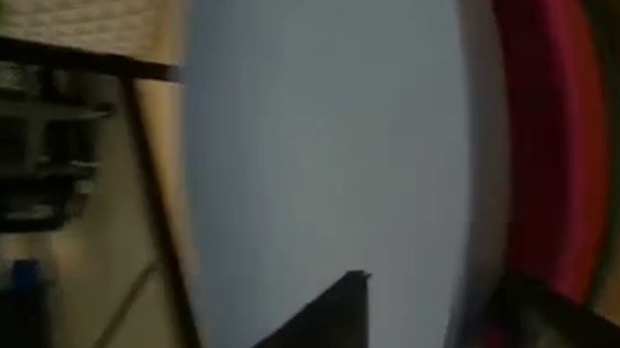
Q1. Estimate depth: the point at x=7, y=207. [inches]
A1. It's roughly 169.4 inches from the lens.

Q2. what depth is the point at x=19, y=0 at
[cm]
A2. 51.5 centimetres, roughly.

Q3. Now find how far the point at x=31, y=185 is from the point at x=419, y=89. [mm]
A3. Close to 4586 millimetres.

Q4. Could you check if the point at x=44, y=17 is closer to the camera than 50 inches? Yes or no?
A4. yes

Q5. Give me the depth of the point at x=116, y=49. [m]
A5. The point at x=116, y=49 sits about 0.587 metres away.

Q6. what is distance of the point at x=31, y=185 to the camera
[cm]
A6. About 427.3 centimetres.

